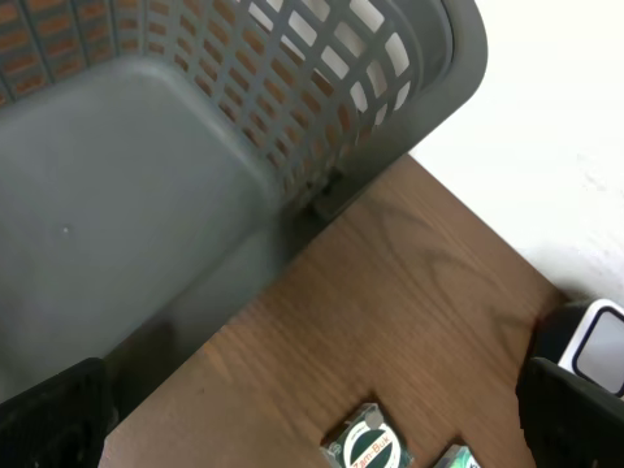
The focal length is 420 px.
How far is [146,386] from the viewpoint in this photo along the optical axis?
11.0cm

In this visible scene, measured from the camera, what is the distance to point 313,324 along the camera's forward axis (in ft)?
1.416

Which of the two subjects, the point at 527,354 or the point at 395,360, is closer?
the point at 395,360

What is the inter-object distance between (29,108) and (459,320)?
1.582ft

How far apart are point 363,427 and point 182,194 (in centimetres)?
27.3

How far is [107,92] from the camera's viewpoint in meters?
0.392

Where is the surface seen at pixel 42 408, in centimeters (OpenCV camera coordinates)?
(-4.9, 3.2, 7.5)

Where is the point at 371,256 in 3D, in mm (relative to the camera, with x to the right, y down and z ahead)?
(67, 26, 481)

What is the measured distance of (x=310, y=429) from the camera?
0.396 metres

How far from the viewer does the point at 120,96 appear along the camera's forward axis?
39.6cm

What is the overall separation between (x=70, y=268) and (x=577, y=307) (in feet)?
1.684

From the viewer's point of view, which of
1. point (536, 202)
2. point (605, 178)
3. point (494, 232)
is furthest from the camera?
point (494, 232)

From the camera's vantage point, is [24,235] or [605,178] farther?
[605,178]

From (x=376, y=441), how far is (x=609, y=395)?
0.354 m

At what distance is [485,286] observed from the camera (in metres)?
0.521

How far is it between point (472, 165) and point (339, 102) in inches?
10.41

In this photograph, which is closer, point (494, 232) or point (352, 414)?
point (352, 414)

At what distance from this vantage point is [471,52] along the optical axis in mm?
210

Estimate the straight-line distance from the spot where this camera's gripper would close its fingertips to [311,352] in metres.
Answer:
0.336

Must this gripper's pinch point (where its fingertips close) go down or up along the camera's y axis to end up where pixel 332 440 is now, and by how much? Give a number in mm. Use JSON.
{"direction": "down", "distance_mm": 155}

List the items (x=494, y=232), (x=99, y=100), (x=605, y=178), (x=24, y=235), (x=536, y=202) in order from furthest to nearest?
(x=494, y=232) → (x=536, y=202) → (x=605, y=178) → (x=99, y=100) → (x=24, y=235)

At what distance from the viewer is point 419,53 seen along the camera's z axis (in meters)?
0.240

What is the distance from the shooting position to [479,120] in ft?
1.527

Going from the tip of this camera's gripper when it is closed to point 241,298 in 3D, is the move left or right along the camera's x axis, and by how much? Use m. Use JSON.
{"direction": "left", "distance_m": 0.021}

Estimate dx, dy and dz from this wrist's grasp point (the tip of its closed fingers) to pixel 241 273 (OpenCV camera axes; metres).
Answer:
(-0.021, -0.021, 0.037)

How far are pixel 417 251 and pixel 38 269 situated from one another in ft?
1.261

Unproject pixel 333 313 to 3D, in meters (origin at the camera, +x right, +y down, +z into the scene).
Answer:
(0.022, 0.084, 0.443)
